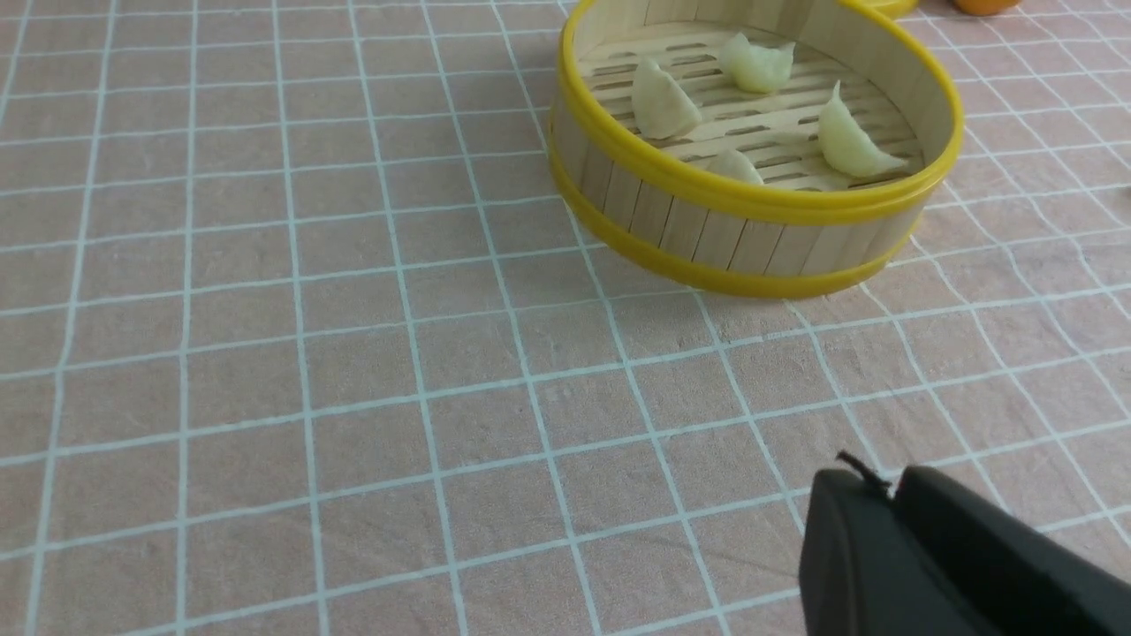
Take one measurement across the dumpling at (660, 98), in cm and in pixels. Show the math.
Real size ≈ 2.9 cm
Edge pixels: (635, 118), (678, 85)
Size in the image = √((678 − 635)² + (118 − 85)²) = 54 px
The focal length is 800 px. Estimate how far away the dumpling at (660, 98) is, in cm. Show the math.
Depth = focal length × real size ÷ size in the image = 800 × 2.9 ÷ 54 = 43.0 cm
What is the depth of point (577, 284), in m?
0.405
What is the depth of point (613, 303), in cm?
40.0
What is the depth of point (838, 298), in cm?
42.1
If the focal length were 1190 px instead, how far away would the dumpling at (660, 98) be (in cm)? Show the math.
Depth = focal length × real size ÷ size in the image = 1190 × 2.9 ÷ 54 = 63.9 cm
